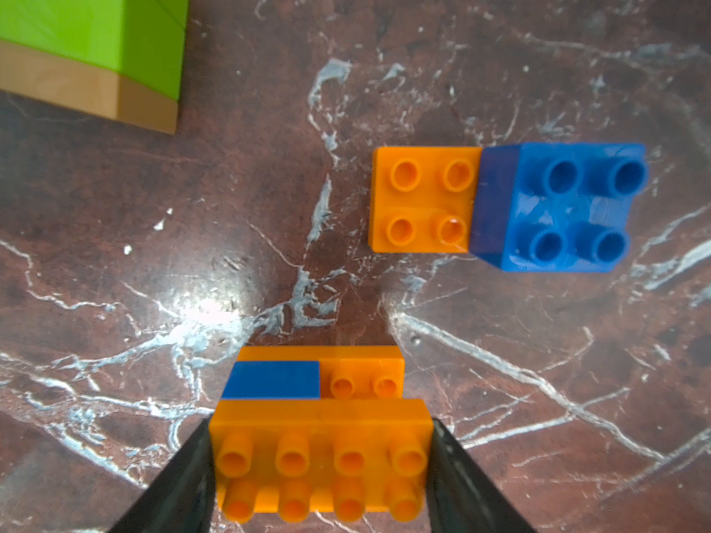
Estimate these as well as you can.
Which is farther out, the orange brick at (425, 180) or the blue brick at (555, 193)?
the orange brick
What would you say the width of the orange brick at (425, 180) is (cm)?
3.3 centimetres
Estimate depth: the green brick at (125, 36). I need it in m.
0.067 metres
